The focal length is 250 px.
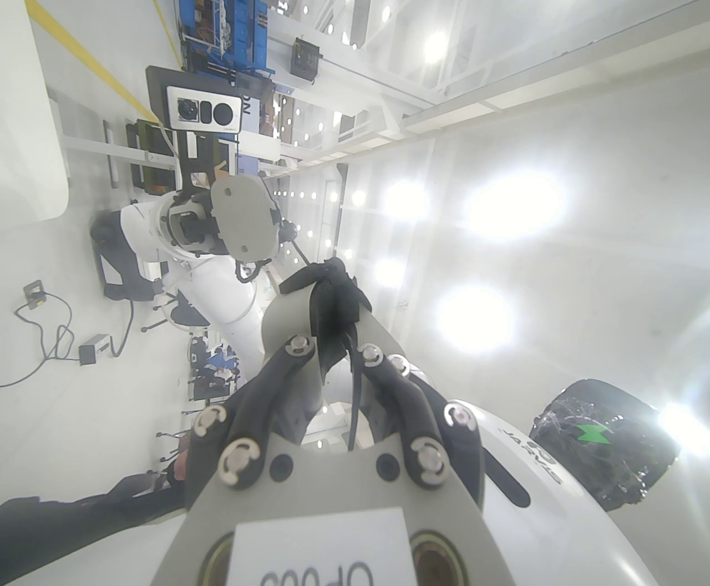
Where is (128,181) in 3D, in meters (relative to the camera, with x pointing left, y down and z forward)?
(1.884, -0.968, 2.191)

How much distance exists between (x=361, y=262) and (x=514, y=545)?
254.00 inches

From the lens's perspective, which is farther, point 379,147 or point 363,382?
point 379,147

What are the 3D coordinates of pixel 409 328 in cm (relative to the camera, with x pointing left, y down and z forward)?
(-155.2, 86.1, 566.1)

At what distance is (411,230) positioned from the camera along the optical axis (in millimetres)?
5545

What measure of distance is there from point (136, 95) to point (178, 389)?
3750 millimetres

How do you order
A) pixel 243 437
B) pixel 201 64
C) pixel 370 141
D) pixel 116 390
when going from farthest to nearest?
pixel 370 141
pixel 201 64
pixel 116 390
pixel 243 437

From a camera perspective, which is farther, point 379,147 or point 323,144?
point 323,144

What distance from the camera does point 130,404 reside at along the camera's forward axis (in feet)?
7.321

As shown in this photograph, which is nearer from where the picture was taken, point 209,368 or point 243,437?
point 243,437

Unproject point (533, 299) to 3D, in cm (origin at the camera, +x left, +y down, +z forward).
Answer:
(-319.7, 13.5, 412.5)

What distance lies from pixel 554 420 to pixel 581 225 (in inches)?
187.10

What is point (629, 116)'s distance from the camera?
11.071 feet

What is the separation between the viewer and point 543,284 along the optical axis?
4029 mm

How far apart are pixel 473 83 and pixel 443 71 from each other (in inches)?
27.68

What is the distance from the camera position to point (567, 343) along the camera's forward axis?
12.680 ft

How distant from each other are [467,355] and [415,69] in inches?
229.40

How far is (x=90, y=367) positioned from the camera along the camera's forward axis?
1639 millimetres

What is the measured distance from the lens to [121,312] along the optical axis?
81.38 inches

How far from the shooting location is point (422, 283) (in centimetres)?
538.5

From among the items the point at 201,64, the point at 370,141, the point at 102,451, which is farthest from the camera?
the point at 370,141

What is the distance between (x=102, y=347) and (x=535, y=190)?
226.91 inches

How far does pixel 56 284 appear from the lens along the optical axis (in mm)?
1340
